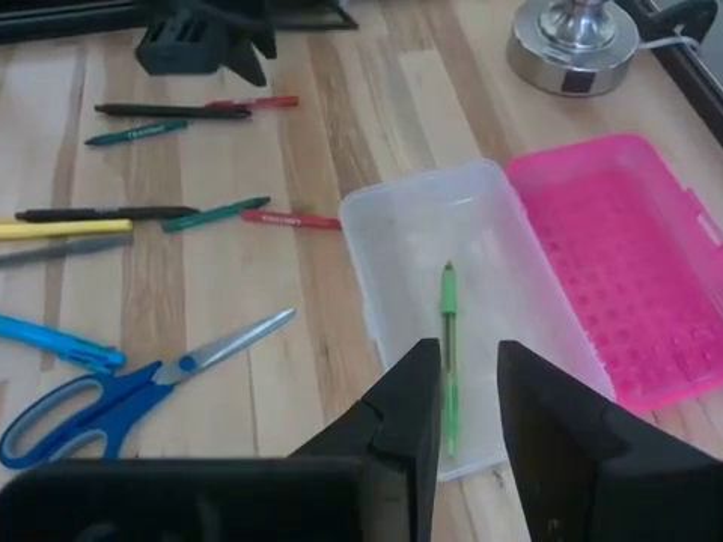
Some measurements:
(1) After trading the spots of the green pen at x=449, y=307 and the yellow pencil at x=5, y=231, which way would the yellow pencil at x=5, y=231 have moved in the picture, right or left?
Solution: right
(2) Which side of the yellow pencil at x=5, y=231 is its far side from the gripper, right or left, as the camera sees it?
Solution: left
(3) If a cursor that belongs on the green pen at x=449, y=307 sat on the black pen at x=109, y=213 instead, which way would it be off, right or left?
Solution: left
(4) Which side of the frame should the arm head for if it wants to avoid the black pen at x=109, y=213: right or left?
Solution: right
